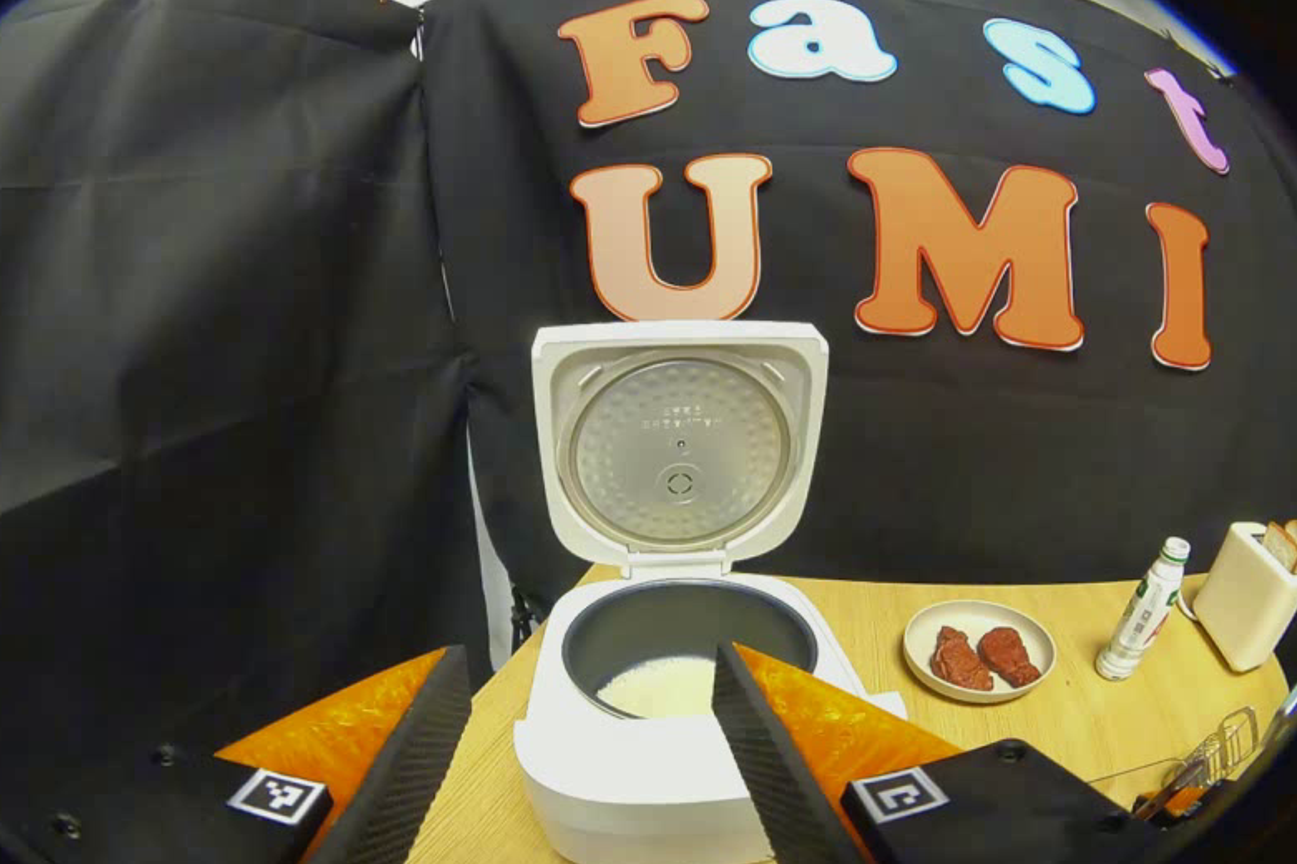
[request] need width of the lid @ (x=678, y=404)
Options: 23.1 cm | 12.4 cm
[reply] 23.1 cm
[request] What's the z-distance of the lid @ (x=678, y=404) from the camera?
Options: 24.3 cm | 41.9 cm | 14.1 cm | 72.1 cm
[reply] 41.9 cm
